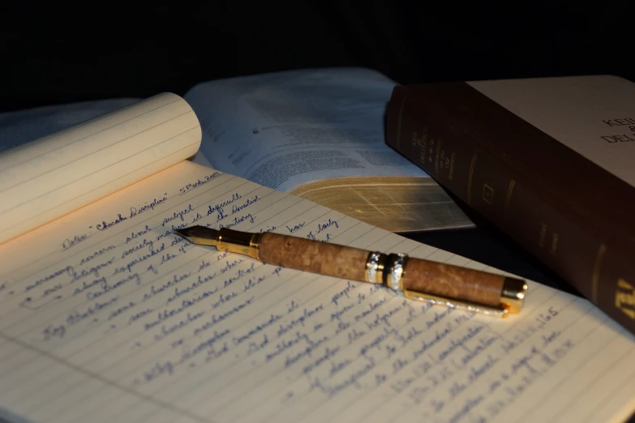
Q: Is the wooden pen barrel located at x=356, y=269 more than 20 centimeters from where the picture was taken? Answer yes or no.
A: yes
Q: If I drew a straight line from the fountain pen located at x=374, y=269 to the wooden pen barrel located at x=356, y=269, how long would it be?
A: About 0.7 centimeters.
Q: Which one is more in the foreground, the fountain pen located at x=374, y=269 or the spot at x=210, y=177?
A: That's the fountain pen located at x=374, y=269.
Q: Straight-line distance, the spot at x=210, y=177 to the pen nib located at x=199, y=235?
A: I'd say 6.6 centimeters.
